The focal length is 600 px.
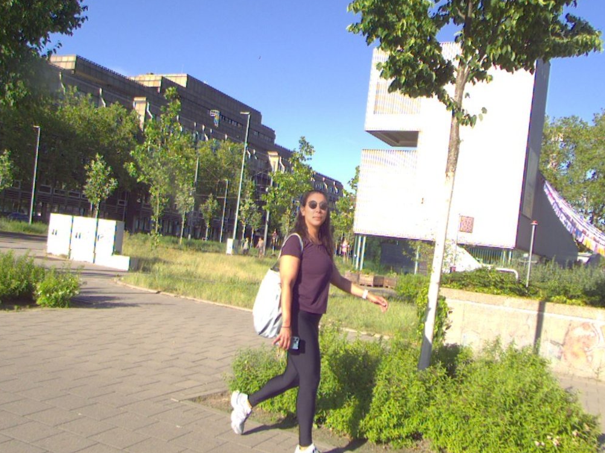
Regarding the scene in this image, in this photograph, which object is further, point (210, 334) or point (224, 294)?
point (224, 294)

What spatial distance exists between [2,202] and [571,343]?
8127 cm

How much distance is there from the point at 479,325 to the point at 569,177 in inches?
2872

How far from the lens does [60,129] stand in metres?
71.5

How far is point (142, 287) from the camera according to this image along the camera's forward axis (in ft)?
41.0

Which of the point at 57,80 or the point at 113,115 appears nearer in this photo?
the point at 57,80

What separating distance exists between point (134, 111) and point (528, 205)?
60.3m

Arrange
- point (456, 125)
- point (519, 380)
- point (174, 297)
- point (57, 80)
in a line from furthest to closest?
point (174, 297)
point (57, 80)
point (456, 125)
point (519, 380)

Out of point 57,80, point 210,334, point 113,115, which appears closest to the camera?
point 210,334

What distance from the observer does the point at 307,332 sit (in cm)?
380

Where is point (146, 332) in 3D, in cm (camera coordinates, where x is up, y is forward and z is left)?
(-133, 770, 203)

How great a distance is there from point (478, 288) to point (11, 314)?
690 cm

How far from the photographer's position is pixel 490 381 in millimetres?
5207

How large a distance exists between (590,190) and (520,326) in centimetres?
6509

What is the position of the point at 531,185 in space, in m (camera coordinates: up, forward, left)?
(2.15, 33.44, -12.79)

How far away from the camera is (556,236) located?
45034mm

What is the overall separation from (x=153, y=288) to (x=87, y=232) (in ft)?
26.9

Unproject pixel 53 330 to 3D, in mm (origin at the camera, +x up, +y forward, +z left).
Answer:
(-1220, 7152, 3009)

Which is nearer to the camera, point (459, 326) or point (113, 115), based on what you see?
point (459, 326)

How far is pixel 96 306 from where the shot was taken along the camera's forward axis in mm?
9478

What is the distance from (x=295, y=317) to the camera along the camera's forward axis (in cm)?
380

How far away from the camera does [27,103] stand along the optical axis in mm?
9280

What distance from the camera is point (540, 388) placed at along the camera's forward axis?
14.8ft
